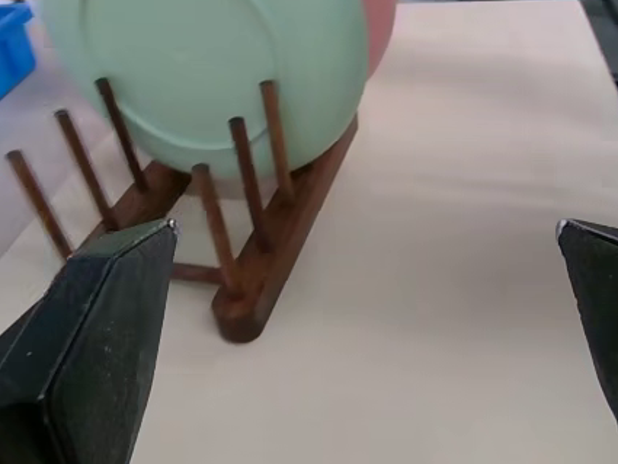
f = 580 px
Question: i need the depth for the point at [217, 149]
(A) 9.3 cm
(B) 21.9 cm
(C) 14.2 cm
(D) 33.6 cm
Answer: D

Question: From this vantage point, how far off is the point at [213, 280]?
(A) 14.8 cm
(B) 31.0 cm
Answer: B

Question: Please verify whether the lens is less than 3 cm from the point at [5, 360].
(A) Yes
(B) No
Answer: B

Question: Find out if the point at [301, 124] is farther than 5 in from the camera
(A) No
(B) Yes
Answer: B

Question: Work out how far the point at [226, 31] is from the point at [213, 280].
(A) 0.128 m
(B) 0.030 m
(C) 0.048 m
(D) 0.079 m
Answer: A

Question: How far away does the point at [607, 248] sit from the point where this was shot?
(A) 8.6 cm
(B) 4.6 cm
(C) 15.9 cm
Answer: A

